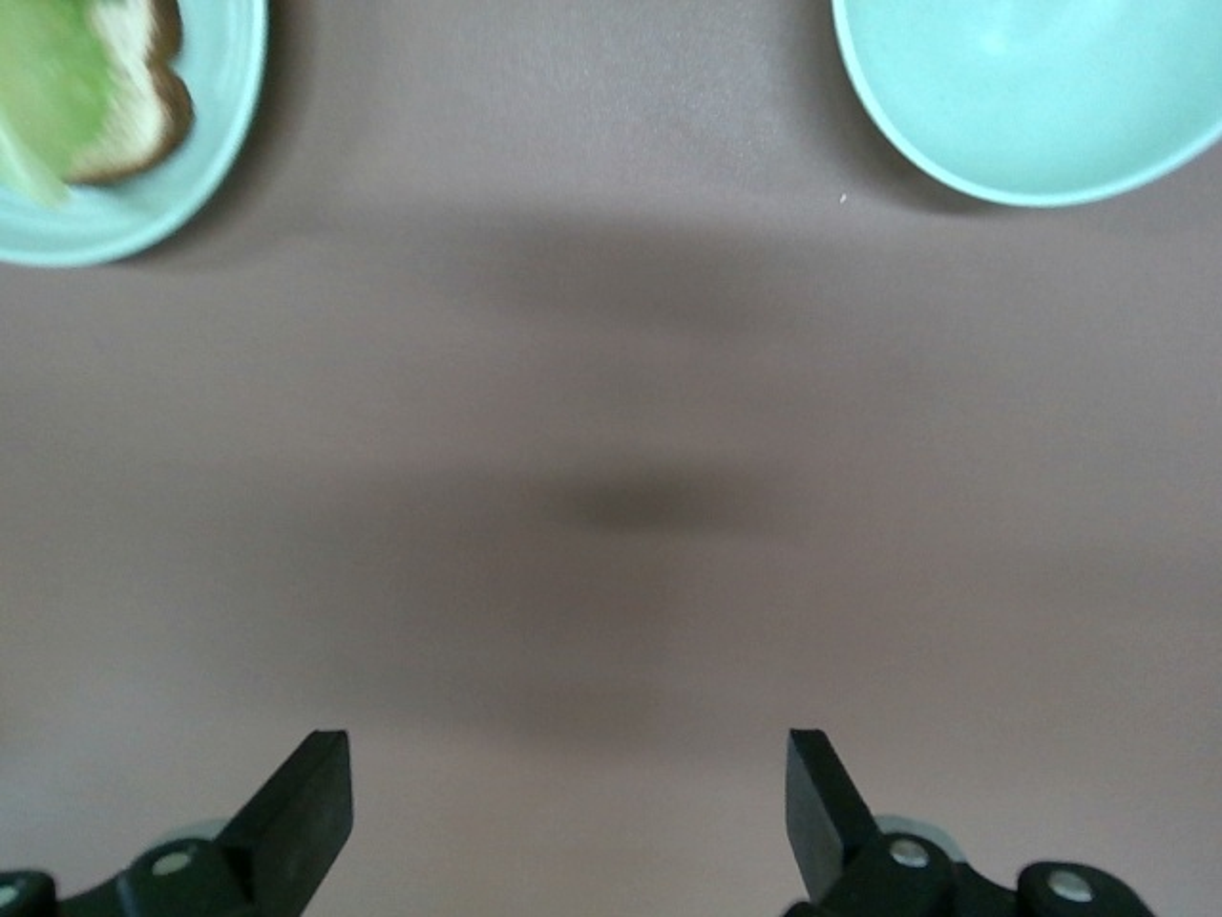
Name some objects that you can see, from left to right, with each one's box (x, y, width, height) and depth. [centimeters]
1. turquoise plate: [0, 0, 267, 267]; 25.9 cm
2. bread slice: [67, 0, 128, 183]; 25.8 cm
3. turquoise bowl: [832, 0, 390, 206]; 24.8 cm

